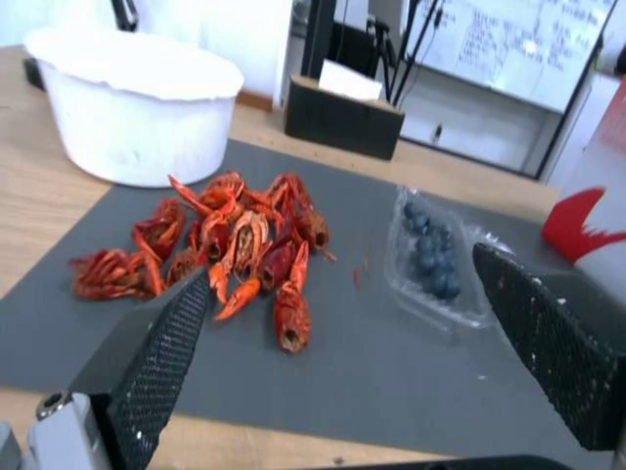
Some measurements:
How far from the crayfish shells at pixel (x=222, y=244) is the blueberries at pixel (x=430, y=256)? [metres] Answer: A string stretched from the blueberries at pixel (x=430, y=256) to the crayfish shells at pixel (x=222, y=244) would measure 0.265 m.
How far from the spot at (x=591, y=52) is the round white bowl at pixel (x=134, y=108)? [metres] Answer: A string stretched from the round white bowl at pixel (x=134, y=108) to the spot at (x=591, y=52) would measure 3.238 m.
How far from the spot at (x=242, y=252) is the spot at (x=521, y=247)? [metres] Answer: A string stretched from the spot at (x=521, y=247) to the spot at (x=242, y=252) would measure 0.511 m.
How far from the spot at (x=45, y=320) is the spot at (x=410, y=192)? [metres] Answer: A string stretched from the spot at (x=410, y=192) to the spot at (x=45, y=320) would measure 0.547 m.
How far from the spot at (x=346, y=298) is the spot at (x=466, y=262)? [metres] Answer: A string stretched from the spot at (x=466, y=262) to the spot at (x=346, y=298) would measure 0.228 m.
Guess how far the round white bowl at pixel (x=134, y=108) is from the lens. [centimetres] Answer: In camera coordinates, the round white bowl at pixel (x=134, y=108) has a depth of 32.5 cm.
